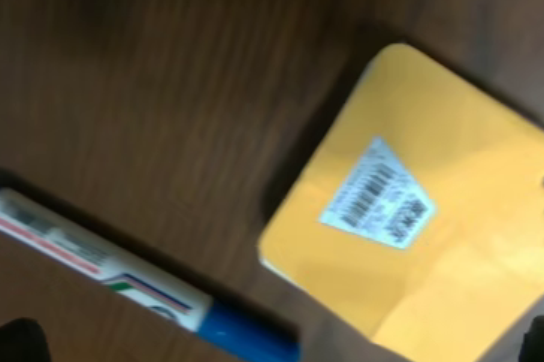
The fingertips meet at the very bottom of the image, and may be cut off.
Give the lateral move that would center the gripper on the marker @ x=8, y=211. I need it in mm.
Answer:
That's 103 millimetres to the left.
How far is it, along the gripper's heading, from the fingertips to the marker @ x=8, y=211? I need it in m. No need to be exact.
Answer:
0.09 metres in the pointing direction.
